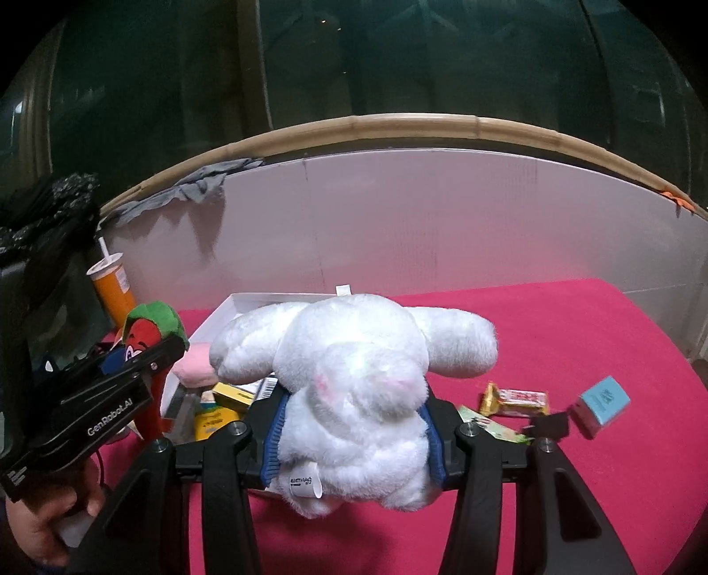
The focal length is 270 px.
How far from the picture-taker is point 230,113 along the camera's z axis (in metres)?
0.452

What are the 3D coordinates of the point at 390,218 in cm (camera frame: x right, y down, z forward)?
(6.5, -13.7, 41.1)

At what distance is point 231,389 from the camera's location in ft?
0.870

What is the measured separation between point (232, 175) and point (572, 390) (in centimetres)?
58.1

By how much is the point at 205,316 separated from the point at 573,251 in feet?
2.489

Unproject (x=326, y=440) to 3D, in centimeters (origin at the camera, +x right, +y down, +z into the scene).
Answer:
(-0.7, 4.0, 7.4)

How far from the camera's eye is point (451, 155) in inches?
13.83

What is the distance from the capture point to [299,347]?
9.8cm

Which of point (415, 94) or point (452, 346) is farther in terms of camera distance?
point (415, 94)

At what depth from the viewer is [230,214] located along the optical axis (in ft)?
1.342

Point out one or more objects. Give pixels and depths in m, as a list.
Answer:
- white fluffy plush animal (354, 393): 0.076 m

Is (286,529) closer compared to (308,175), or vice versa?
(286,529)

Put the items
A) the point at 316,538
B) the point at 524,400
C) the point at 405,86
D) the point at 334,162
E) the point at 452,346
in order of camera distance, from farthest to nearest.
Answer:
the point at 405,86, the point at 334,162, the point at 524,400, the point at 316,538, the point at 452,346

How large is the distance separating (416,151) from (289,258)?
0.271m

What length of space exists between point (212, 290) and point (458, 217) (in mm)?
467

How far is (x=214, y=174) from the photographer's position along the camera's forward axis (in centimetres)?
37.3

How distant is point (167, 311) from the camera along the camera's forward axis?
176 millimetres

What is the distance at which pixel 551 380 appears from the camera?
0.871 ft
